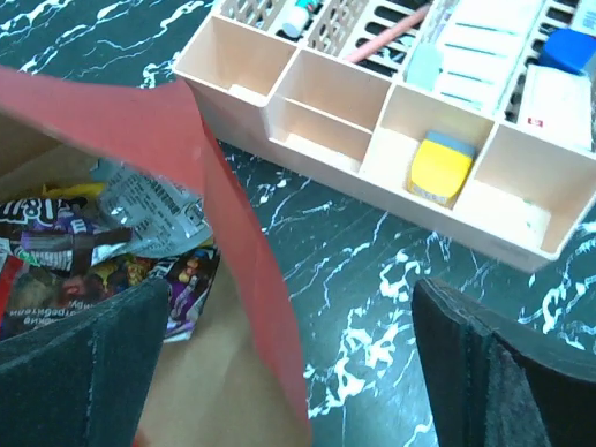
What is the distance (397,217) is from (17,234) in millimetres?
284

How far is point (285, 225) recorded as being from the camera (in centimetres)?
39.7

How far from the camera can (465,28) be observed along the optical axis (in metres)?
0.40

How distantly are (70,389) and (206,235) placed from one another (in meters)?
0.25

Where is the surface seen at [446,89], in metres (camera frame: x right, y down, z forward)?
(0.130, -0.117, 0.394)

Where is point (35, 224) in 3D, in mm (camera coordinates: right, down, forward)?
(-171, 1, 299)

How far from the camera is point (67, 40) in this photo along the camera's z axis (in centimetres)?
49.0

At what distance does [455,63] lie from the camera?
39.8 cm

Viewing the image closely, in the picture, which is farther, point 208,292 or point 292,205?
point 292,205

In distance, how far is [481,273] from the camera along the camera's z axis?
1.210 feet

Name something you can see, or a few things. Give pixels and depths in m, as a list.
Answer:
- dark brown pack (44, 228): 0.297 m
- silvery wrapper (151, 202): 0.329 m
- purple pack (185, 280): 0.324 m

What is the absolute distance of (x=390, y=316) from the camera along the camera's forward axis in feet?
1.19

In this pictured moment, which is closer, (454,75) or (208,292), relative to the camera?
(208,292)

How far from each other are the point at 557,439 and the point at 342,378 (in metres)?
0.30

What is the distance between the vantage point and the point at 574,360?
0.248 feet

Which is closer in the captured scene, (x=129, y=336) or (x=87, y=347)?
(x=87, y=347)

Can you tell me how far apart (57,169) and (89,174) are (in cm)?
2.2

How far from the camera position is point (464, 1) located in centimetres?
41.2
